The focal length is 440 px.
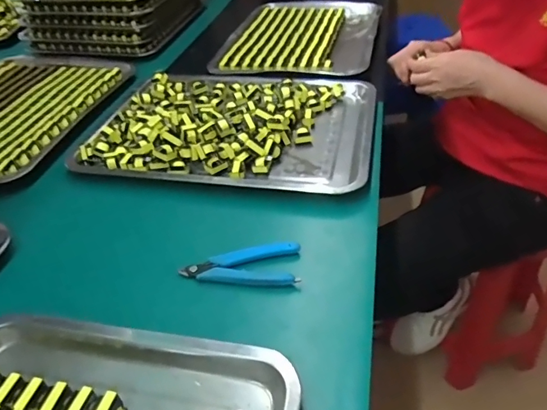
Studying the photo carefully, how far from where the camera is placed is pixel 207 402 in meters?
0.333

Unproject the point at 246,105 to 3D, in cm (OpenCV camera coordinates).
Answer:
(-4.2, -15.3, 67.8)

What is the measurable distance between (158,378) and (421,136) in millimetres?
818

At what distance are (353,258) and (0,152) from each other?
19.60 inches

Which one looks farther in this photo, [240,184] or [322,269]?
[240,184]

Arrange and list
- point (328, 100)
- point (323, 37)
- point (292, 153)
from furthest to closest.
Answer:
point (323, 37) → point (328, 100) → point (292, 153)

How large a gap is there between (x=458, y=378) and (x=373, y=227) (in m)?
0.943

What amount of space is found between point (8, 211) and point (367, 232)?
0.412 metres

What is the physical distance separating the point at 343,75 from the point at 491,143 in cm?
30.5

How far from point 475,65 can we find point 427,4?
172.1cm

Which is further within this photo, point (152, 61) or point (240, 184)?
point (152, 61)

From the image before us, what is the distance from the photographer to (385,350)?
1.134 metres

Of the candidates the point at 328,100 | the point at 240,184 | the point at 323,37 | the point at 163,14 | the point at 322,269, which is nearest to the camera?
the point at 322,269

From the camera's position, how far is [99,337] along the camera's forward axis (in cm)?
38.0

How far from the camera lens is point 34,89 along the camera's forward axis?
0.774m

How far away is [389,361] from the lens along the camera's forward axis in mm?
1125

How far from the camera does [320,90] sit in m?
0.709

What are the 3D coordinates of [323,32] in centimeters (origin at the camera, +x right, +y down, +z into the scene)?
(10.3, -35.3, 90.5)

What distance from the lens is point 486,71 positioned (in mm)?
694

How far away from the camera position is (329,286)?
0.415 meters

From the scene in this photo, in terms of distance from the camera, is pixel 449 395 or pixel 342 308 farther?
pixel 449 395

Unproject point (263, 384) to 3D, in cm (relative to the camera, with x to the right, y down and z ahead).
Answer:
(-0.7, 13.5, 33.2)

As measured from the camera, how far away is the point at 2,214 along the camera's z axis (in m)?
0.512
